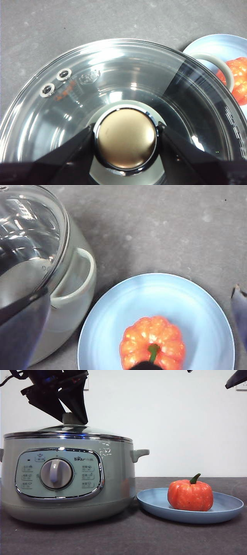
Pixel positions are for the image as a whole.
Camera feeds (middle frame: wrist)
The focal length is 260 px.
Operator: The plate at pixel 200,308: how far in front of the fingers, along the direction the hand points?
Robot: About 195 mm
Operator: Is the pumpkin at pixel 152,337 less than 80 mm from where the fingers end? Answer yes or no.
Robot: No
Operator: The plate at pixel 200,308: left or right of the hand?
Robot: Right
